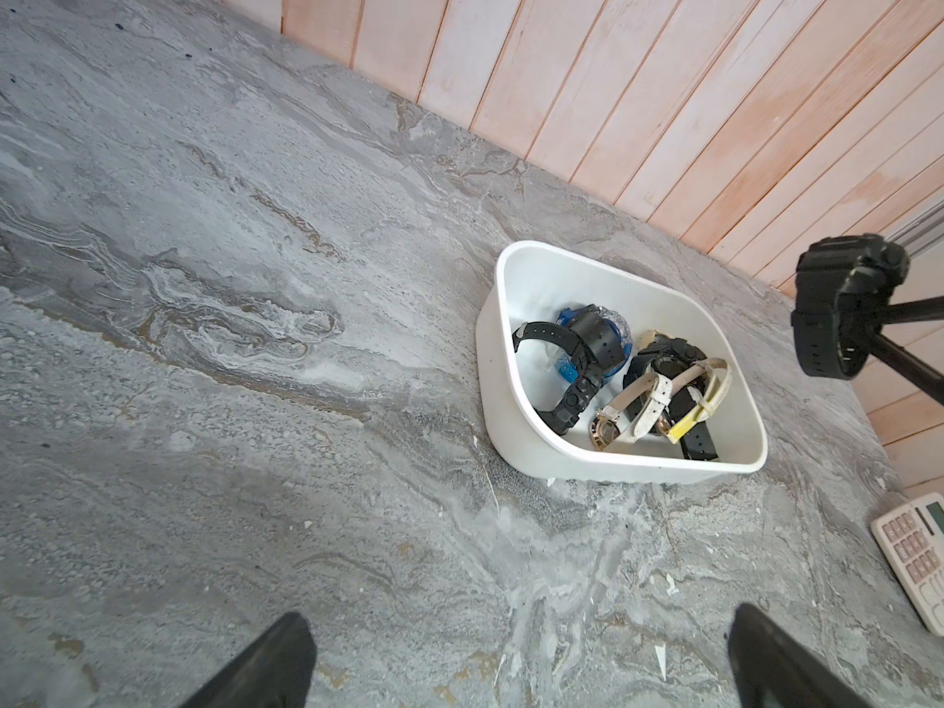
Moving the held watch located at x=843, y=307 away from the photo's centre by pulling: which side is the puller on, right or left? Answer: right
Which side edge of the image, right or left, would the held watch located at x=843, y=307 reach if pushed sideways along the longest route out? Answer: left
